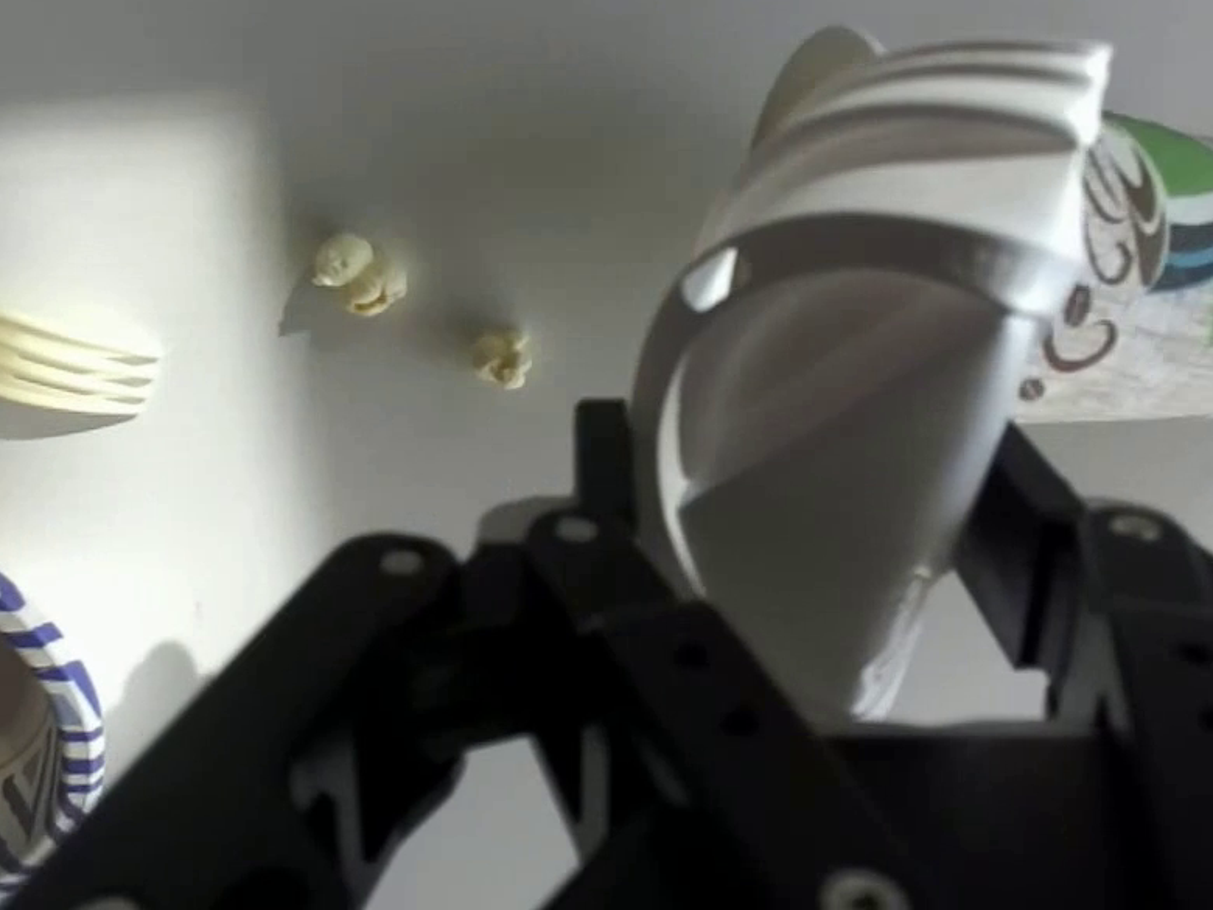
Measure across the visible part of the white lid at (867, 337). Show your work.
Actual size ≈ 4.4 cm
Opposite edges: (693, 254), (1014, 408)
Size in the image = sqrt((1014 - 693)^2 + (408 - 254)^2) = 356 px
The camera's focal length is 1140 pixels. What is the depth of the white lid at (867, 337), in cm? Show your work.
Depth = focal length * actual size / size in the image = 1140 * 4.4 / 356 = 14.1 cm
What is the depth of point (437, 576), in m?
0.116
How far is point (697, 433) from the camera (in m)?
0.156
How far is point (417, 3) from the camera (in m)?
0.276
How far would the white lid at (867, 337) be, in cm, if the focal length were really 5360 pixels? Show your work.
Depth = focal length * actual size / size in the image = 5360 * 4.4 / 356 = 66.2 cm
